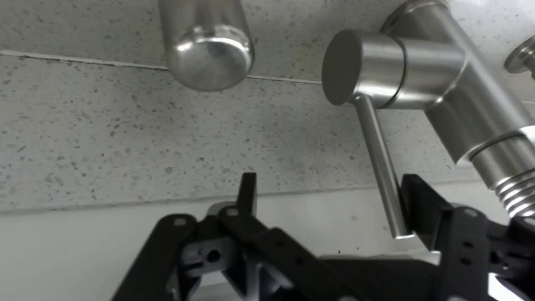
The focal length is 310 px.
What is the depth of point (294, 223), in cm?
19.3
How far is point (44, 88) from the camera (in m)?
0.184
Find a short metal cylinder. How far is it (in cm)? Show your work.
Pixel: (209, 54)
Edges: (164, 48), (250, 37)
Apparent size = √((250 − 164)² + (48 − 37)²) = 87 px
True size ≈ 4.1 cm
Depth = focal length × true size / apparent size = 310 × 4.1 / 87 = 14.6 cm
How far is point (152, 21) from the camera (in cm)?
19.5
